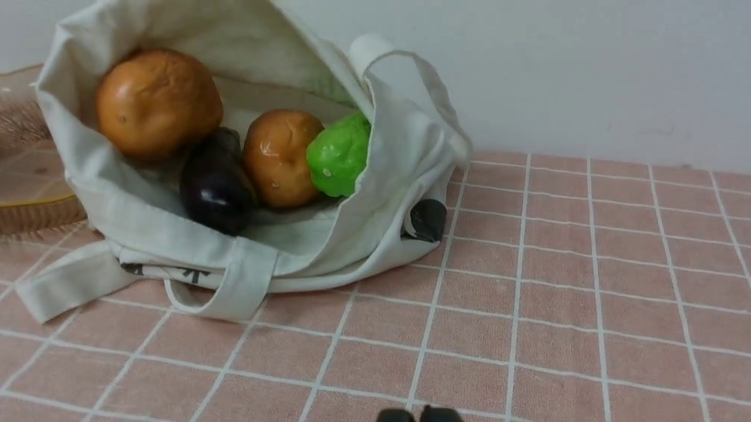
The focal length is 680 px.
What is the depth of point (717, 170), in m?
0.577
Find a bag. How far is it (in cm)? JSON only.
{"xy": [206, 260], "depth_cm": 37.2}
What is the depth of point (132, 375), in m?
0.346
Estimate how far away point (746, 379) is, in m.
0.374
